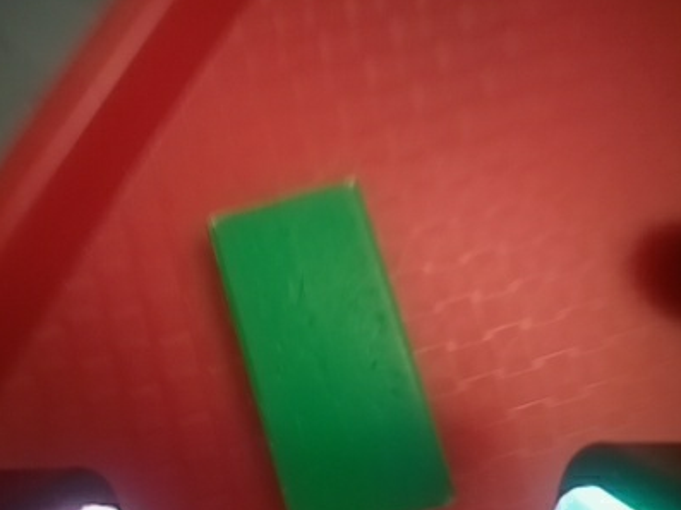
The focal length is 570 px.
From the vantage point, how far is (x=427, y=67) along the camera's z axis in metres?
0.13

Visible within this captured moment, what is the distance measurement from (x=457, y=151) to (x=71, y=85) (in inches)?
3.16

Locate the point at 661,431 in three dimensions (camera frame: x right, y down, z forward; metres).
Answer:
(0.070, 0.038, 0.119)

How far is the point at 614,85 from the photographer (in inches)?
5.24

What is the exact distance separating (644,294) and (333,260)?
2.82 inches

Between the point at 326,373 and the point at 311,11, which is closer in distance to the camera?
the point at 326,373

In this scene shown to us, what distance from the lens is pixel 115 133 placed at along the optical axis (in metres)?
0.11

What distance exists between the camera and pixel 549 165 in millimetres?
128

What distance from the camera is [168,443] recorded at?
0.11m

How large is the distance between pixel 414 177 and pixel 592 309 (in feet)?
0.16

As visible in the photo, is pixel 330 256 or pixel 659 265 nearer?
pixel 330 256

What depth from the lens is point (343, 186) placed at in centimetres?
10.7

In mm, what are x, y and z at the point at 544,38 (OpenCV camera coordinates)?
(48, -50, 133)

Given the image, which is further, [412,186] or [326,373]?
[412,186]

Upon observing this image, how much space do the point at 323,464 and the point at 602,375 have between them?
65 mm

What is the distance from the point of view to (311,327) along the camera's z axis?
10.2cm

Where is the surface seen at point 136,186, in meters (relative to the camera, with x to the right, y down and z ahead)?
(-0.043, -0.015, 0.119)

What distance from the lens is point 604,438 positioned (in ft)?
0.39

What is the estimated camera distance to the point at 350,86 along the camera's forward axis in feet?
0.42

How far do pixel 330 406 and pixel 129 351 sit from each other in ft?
0.14

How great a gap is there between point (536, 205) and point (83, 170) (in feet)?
0.31
